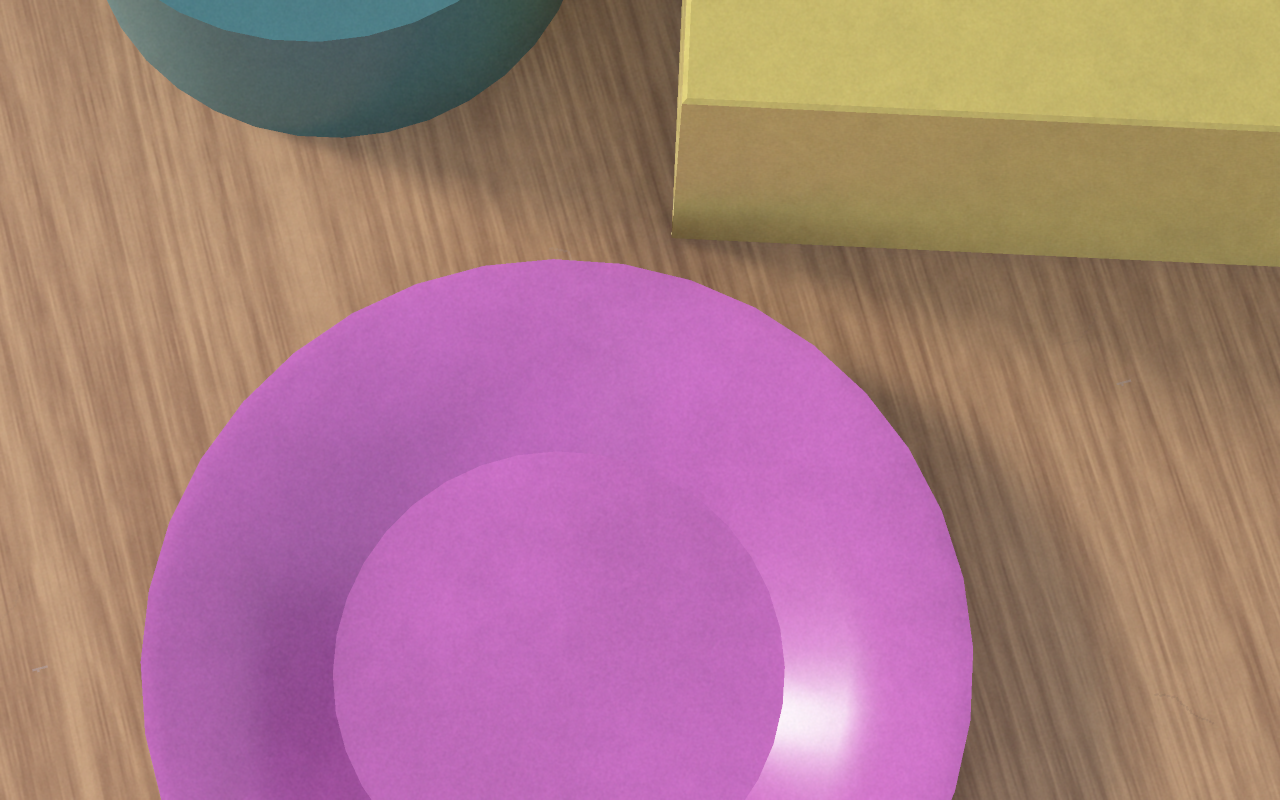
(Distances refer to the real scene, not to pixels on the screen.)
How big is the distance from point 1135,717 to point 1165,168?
10.1 centimetres

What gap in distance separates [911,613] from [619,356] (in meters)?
0.071

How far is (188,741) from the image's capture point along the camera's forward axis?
0.505 metres

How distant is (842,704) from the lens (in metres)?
0.516

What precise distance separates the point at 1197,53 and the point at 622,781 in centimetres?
16.2

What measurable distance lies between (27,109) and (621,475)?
5.30 inches

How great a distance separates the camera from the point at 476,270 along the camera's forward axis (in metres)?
0.526

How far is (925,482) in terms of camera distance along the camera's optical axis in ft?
1.696

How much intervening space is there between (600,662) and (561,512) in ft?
0.094

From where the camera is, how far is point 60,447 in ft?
1.760

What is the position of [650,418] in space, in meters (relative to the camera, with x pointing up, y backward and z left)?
(-0.003, -0.531, -0.002)

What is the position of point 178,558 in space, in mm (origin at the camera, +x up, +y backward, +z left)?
(-28, -512, 81)

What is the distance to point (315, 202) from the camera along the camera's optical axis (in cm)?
55.0

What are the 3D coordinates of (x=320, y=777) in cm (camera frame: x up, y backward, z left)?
(-6.7, -51.4, 5.7)

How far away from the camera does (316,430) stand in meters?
0.523

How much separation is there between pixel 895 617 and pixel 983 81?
0.323ft

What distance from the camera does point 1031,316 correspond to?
0.546 metres

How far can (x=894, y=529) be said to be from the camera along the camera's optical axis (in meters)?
0.518
